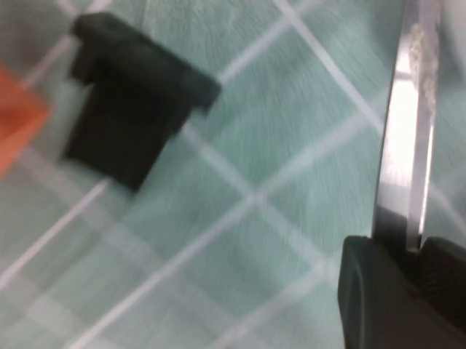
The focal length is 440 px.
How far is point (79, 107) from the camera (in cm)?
15.4
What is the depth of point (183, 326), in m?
0.188
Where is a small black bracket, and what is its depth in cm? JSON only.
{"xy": [146, 92], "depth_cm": 14.3}
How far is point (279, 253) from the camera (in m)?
0.171
